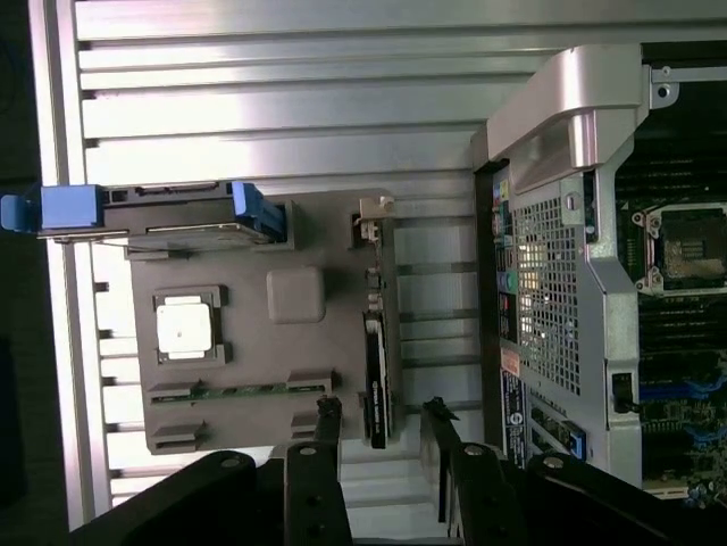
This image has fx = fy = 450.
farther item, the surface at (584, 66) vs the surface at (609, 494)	the surface at (584, 66)
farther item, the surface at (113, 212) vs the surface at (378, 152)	the surface at (378, 152)
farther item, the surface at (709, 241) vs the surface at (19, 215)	the surface at (709, 241)
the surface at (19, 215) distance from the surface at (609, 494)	0.25m
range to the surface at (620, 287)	0.22m
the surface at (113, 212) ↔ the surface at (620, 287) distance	0.25m
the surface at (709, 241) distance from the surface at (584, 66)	0.25m
